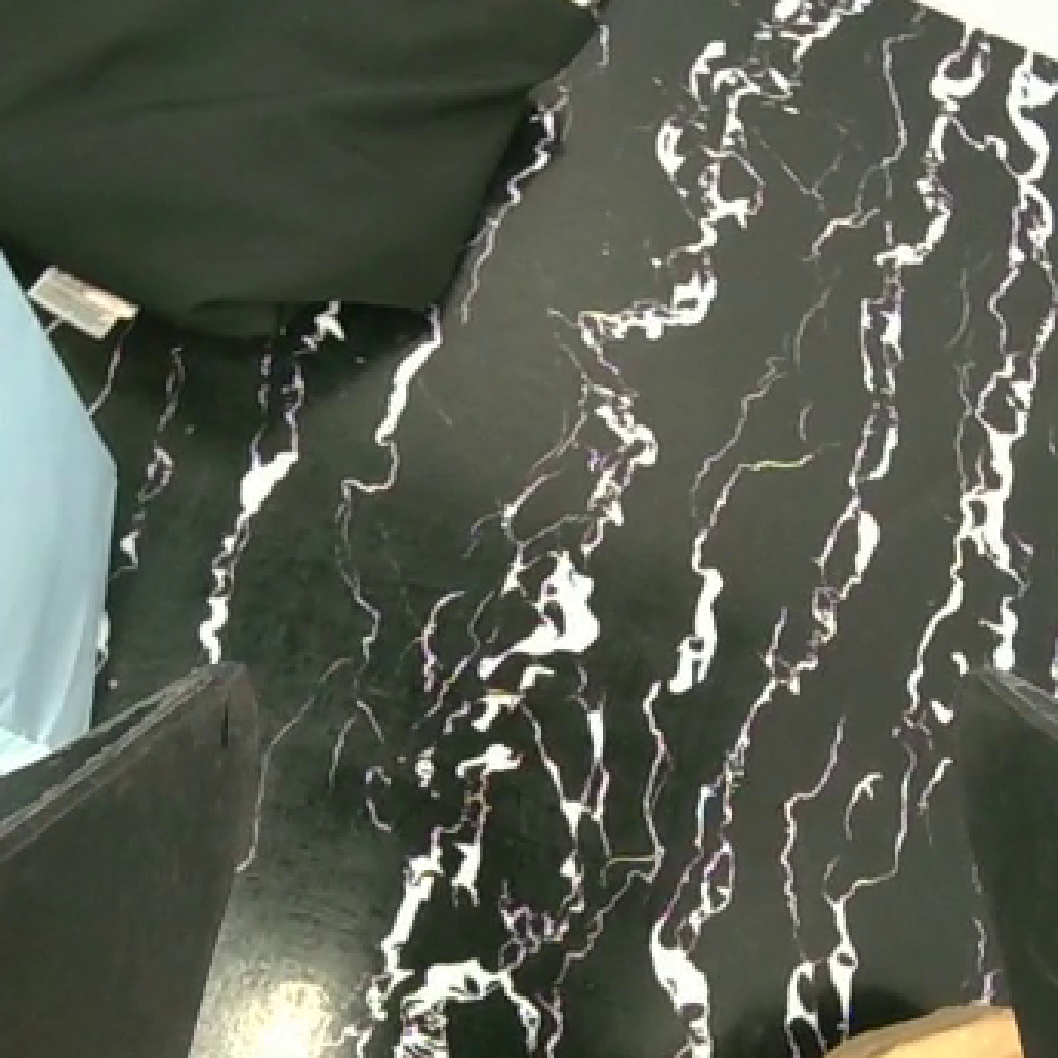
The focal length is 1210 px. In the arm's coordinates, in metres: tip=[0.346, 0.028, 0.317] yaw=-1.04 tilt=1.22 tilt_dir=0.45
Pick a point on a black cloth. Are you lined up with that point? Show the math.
Black cloth: at (204, 35)
Going straight down, the gripper lands at: (433, 870)
Error right in the picture: about -0.103 m
Error up in the picture: about 0.293 m
Picture right, in the arm's axes = (cos(yaw), sin(yaw)) = (cos(-1.04), sin(-1.04)) = (0.506, -0.862)
Picture up, in the arm's axes = (-sin(yaw), cos(yaw)) = (0.862, 0.506)
Move = error right * picture right + error up * picture up = -0.103 * (0.506, -0.862) + 0.293 * (0.862, 0.506) = (0.200, 0.237) m
Target = tip + move = (0.346, 0.028) + (0.200, 0.237) = (0.546, 0.265) m
Length of the move = sqrt(0.200^2 + 0.237^2) = 0.310 m
Lined up (within 0.02 m)? 0.310 >= 0.02, so no
